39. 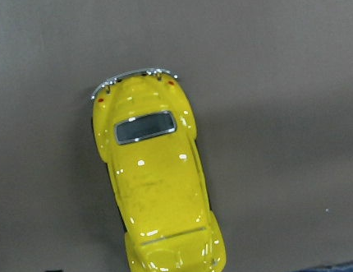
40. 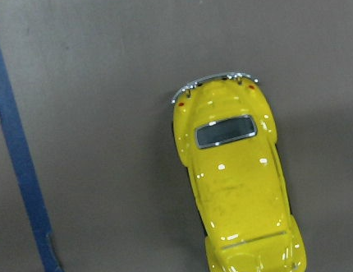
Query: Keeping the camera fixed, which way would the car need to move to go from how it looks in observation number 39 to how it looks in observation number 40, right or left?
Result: right
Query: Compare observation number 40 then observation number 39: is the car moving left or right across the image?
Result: left
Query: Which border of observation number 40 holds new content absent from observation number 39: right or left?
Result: left
